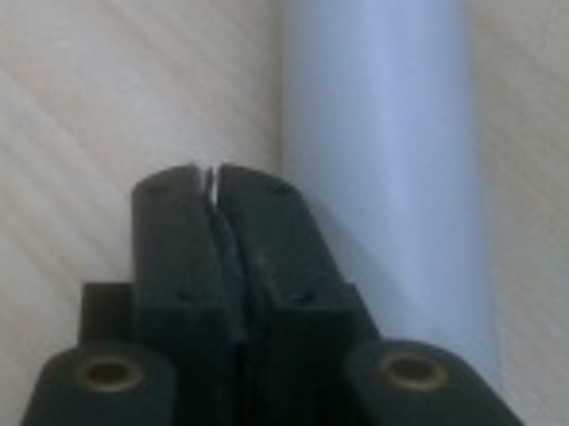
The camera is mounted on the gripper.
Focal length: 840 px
1. Check whether pixel (361, 5) lies at a greater depth than pixel (172, 261).
Yes.
2. Estimate the distance from the camera to pixel (238, 160). Answer in millimeters. A rough figure will do.
130
3. Would you say pixel (563, 91) sits under 70 mm away from the camera?
No.
4. Say the depth of pixel (412, 203). Answer in millimeters. A rough figure will do.
99
5. Depth of pixel (358, 129) from the viewer, in millimeters? A rough figure will do.
112
6. I'd like to know the distance between pixel (238, 160) and pixel (497, 338). Answer in millimeters. A rough figure will do.
45
7. I want to know how far pixel (497, 338) is from the camera. Answer in millimeters. A rough figure will do.
126
